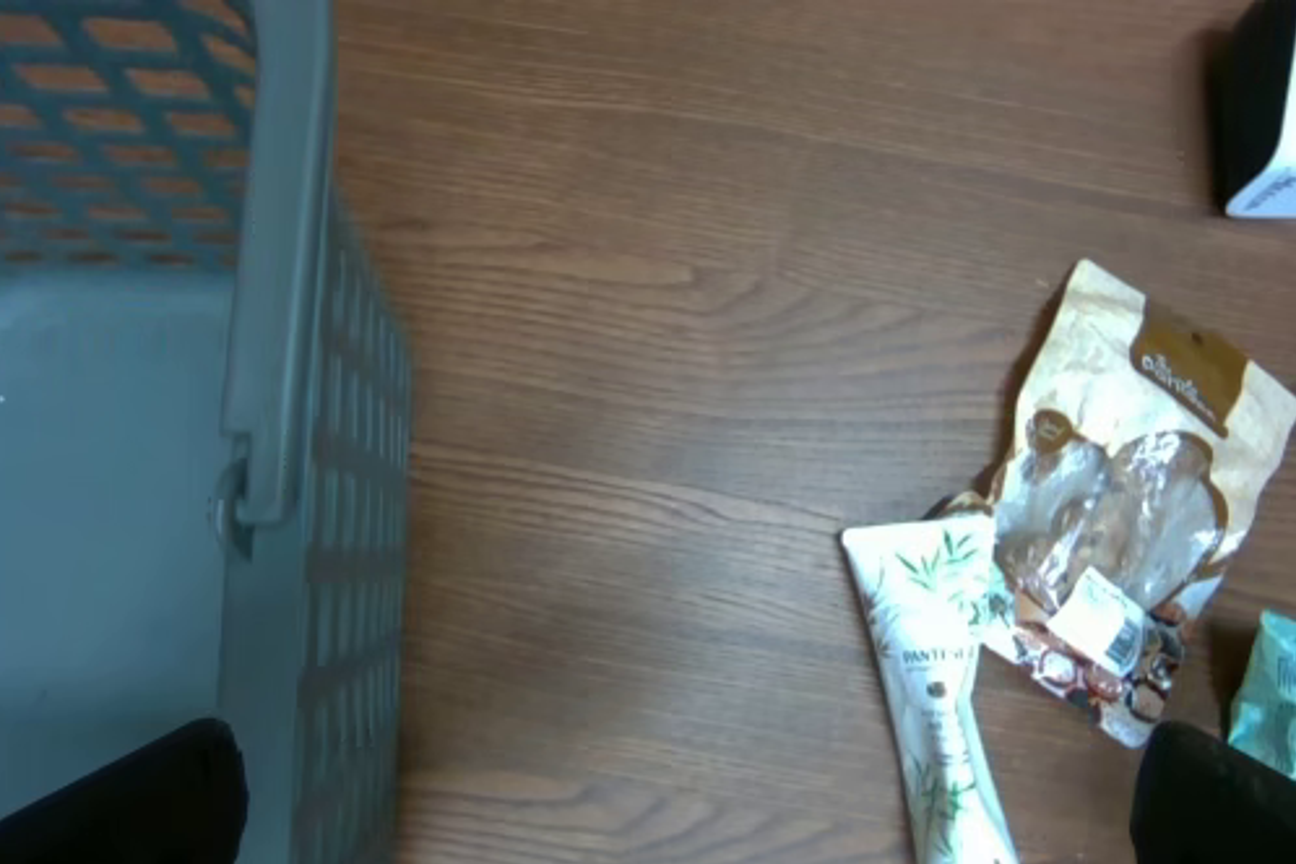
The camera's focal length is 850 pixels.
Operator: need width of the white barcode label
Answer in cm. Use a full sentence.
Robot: The width across the white barcode label works out to 4.6 cm.
